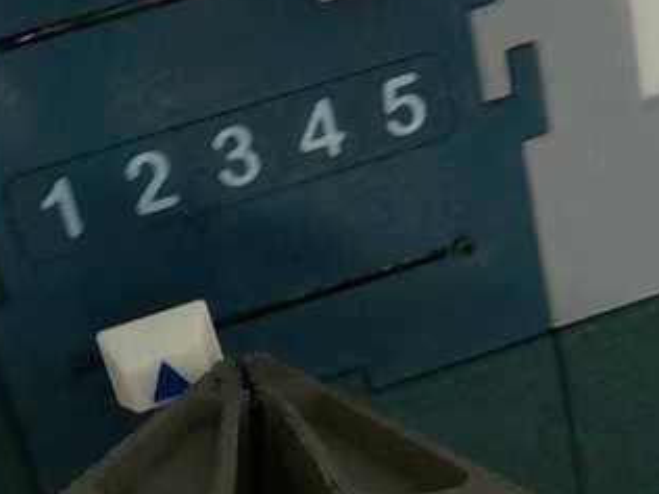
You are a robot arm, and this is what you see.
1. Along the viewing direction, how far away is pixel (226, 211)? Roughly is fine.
15 centimetres
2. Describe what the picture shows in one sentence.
A closed gripper reaches towards a white knob with a blue triangle, which sits at the left of a slot below the white numbers 1 to 5 on a dark blue panel.
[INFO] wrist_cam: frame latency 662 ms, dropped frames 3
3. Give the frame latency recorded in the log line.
662 ms
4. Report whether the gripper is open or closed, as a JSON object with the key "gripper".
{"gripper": "closed"}
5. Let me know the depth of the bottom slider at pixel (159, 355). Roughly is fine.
14 centimetres
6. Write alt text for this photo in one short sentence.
Gripper fingertips beside a white slider knob on a dark blue panel numbered 1 to 5.
